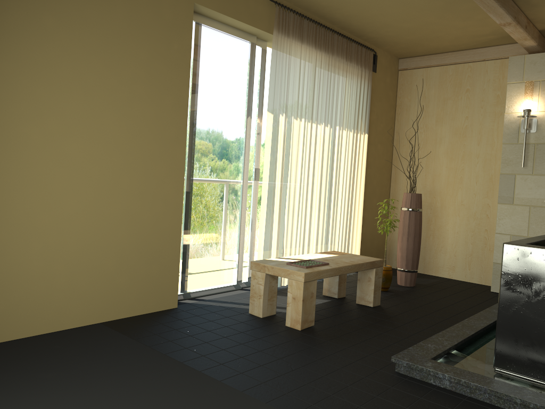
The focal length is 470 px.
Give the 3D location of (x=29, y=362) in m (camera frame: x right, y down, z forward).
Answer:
(-1.26, 0.86, 2.45)

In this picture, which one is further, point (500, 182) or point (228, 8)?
point (500, 182)

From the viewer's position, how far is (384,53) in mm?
5706

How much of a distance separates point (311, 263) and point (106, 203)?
153cm

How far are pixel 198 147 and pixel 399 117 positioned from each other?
3.11 metres

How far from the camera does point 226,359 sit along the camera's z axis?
104 inches

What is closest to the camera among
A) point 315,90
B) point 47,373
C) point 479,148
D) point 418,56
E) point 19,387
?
point 19,387

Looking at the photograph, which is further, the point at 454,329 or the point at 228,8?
the point at 228,8

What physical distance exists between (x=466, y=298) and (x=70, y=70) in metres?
3.93

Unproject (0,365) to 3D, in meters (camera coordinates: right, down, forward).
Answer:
(-1.38, 0.85, 2.39)

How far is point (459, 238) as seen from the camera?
5.46 metres

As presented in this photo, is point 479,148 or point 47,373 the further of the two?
point 479,148

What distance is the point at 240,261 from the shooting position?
4.34 meters

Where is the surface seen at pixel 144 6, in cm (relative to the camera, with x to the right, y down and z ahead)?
(-88, -130, 323)

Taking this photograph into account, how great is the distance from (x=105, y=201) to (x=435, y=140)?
4044 millimetres

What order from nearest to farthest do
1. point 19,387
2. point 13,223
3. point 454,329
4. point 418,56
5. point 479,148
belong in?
point 19,387 < point 13,223 < point 454,329 < point 479,148 < point 418,56

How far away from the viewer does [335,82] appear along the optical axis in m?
4.92

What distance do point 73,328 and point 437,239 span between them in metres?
4.18

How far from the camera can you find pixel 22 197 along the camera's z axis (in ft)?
8.94

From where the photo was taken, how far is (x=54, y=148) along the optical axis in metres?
2.84

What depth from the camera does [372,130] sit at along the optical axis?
5.63 meters

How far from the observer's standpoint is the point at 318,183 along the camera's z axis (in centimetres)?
482

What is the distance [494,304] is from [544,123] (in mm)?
1827
